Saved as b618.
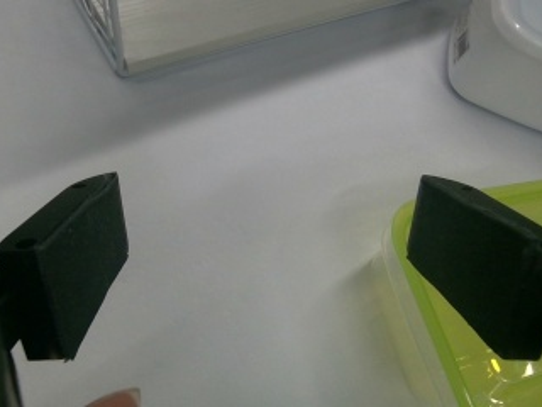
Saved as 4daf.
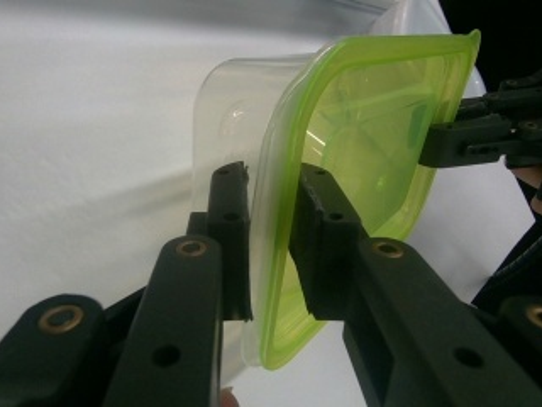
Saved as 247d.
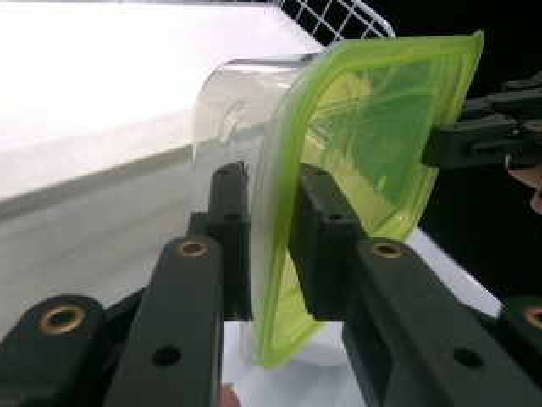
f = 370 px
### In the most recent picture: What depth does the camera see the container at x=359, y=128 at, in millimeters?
184 mm

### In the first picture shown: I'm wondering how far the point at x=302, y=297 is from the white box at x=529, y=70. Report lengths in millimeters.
219 mm

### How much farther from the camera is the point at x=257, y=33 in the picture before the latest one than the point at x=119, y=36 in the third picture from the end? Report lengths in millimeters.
54 mm

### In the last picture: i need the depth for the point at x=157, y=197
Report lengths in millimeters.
408 mm

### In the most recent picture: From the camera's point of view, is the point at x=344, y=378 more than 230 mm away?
yep

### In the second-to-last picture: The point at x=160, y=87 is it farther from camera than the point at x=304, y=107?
yep

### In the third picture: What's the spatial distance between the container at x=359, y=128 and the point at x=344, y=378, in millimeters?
306 mm

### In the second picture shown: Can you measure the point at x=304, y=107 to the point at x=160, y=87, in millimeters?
125 mm

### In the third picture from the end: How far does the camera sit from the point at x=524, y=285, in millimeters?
77 mm

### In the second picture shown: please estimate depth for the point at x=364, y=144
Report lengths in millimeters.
186 mm

